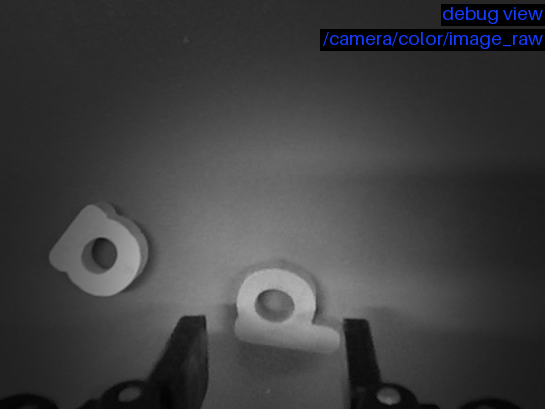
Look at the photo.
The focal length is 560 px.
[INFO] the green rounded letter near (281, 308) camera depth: 17.6 cm
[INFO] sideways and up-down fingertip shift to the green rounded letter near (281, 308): 0.1 cm right, 0.8 cm up
